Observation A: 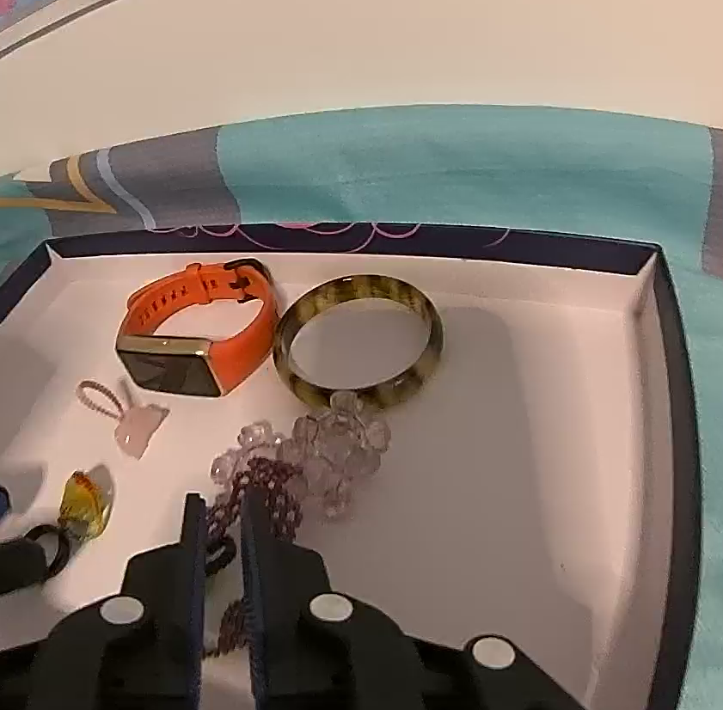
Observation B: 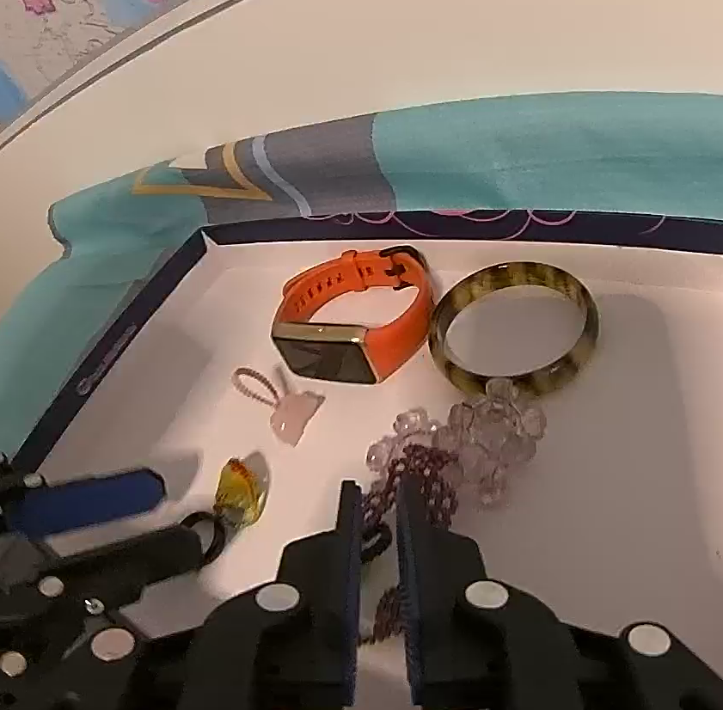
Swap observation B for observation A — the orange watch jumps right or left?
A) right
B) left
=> B
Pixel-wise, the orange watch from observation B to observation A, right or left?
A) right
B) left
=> B
